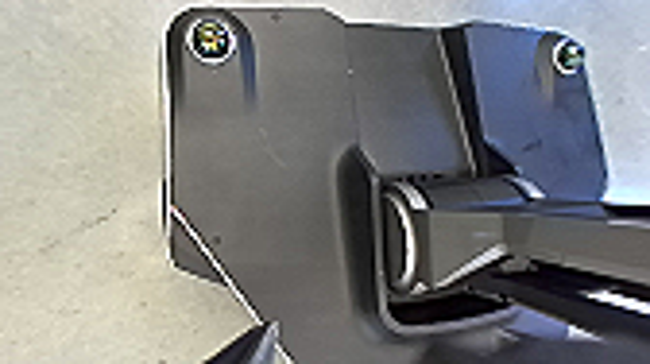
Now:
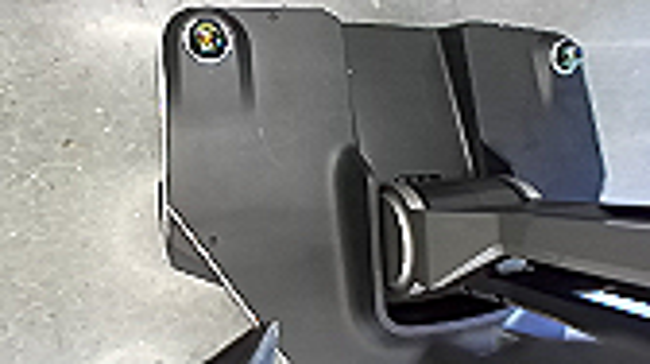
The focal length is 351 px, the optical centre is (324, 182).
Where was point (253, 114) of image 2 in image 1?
[256, 114]
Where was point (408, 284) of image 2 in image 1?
[411, 284]
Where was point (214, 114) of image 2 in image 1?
[218, 114]
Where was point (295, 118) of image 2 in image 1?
[299, 118]
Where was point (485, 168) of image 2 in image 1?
[488, 168]
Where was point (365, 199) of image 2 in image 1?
[369, 199]
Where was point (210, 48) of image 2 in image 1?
[214, 48]
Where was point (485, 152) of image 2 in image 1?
[488, 152]
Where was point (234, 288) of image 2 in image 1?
[237, 288]
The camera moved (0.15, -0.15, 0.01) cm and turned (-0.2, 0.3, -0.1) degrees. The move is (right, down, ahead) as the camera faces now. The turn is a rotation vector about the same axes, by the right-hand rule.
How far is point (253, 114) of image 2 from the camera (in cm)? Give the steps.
In image 1: (256, 114)
Lens distortion: small
Without the rotation = (256, 114) rotated by (0.2, -0.3, 0.1) degrees = (254, 113)
Shift in x = 254 - 253 = 1 px, too small to triangulate
Depth by eye ~ 43.0 cm
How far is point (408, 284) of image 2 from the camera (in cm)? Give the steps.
In image 1: (411, 284)
Lens distortion: small
Without the rotation = (411, 284) rotated by (0.2, -0.3, 0.1) degrees = (409, 283)
Shift in x = 409 - 408 = 1 px, too small to triangulate
Depth by eye ~ 37.3 cm
